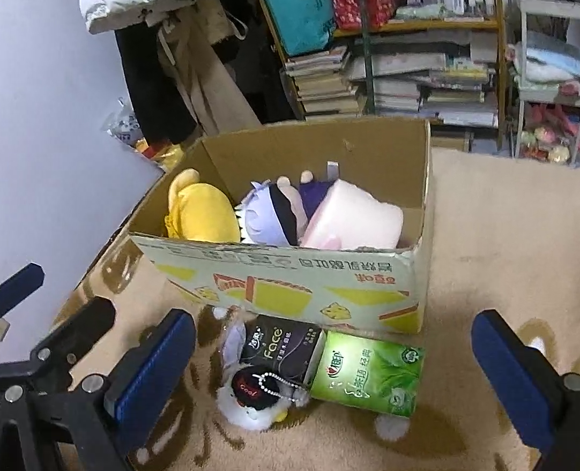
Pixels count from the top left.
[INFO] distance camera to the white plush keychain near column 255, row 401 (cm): 22
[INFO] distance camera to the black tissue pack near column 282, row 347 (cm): 26
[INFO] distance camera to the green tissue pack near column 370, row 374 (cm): 21
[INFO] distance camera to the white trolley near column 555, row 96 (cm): 54
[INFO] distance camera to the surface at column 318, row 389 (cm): 22
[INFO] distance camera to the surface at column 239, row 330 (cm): 28
